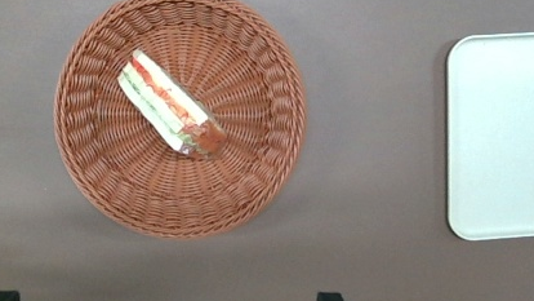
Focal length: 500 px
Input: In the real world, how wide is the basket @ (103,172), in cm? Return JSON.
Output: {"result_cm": 29.1}
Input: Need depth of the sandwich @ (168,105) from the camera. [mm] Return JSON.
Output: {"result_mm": 536}
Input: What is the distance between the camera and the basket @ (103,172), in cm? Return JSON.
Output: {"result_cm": 62.2}
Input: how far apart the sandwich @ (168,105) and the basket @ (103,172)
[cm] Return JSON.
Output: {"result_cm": 14.5}
